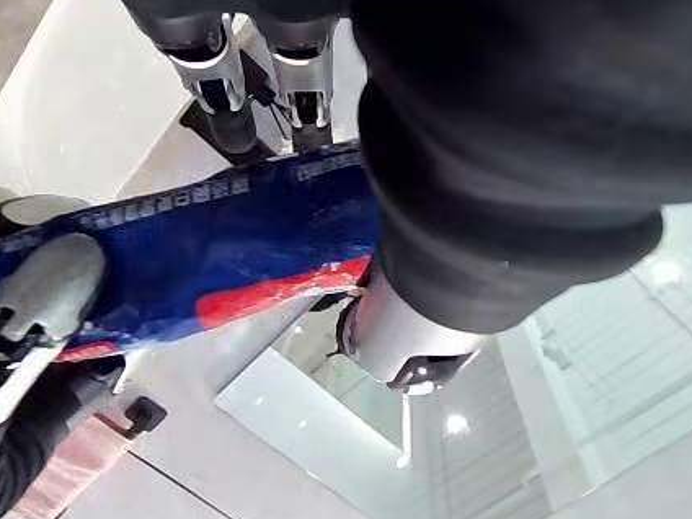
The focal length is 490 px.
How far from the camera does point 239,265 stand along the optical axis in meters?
0.142

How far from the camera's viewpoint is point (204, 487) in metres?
0.923

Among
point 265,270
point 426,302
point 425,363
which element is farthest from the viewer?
point 265,270

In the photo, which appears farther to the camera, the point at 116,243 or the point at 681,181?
the point at 116,243

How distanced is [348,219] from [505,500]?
92.8 centimetres

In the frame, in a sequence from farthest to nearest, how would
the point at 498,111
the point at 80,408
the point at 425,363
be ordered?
the point at 80,408 > the point at 425,363 > the point at 498,111

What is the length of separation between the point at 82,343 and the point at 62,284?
0.067 ft

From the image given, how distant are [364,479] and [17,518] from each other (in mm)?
679

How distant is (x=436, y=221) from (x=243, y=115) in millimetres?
116

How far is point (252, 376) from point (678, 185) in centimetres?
80.0

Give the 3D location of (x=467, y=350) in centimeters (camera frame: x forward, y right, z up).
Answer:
(8.9, 2.2, -1.7)

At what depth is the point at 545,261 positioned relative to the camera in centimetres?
6.6

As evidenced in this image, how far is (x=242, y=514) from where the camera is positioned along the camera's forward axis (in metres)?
0.947

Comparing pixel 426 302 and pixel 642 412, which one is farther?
pixel 642 412

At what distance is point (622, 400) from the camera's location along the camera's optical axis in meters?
0.792

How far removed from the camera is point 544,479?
870 mm

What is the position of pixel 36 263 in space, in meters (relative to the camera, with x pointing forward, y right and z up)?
(0.149, -0.089, -0.001)

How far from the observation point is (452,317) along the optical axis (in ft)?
0.262

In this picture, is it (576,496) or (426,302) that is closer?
(426,302)

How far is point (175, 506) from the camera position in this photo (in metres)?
0.952

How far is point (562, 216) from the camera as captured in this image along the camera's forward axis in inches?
2.37

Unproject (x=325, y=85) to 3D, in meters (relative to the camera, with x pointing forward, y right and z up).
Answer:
(0.143, -0.006, 0.051)

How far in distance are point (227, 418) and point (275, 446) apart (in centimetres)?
9.7
